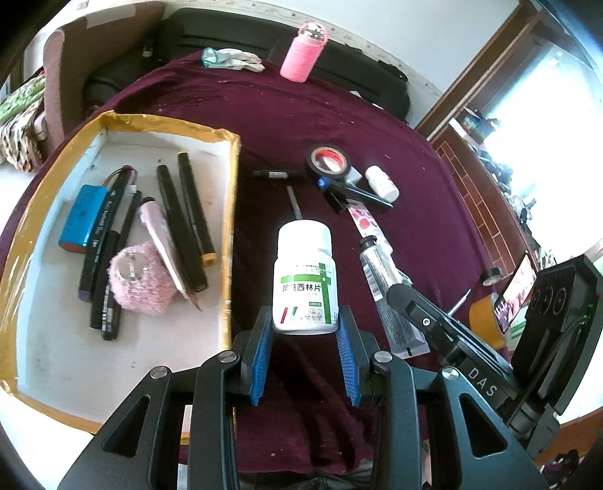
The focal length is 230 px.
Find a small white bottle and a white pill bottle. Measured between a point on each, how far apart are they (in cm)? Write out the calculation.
Small white bottle: at (380, 181), depth ≈ 33.6 cm
White pill bottle: at (304, 295), depth ≈ 10.3 cm
Gap across the image ≈ 17.9 cm
Depth gap = 33.6 − 10.3 = 23.3 cm
Distance = √(gap across the image² + depth gap²) = √(17.9² + 23.3²) = 29.4 cm
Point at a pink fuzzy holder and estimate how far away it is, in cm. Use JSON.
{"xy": [143, 286], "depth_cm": 12.6}
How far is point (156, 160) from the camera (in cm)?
21.0
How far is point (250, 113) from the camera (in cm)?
33.5
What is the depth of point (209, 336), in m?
0.155
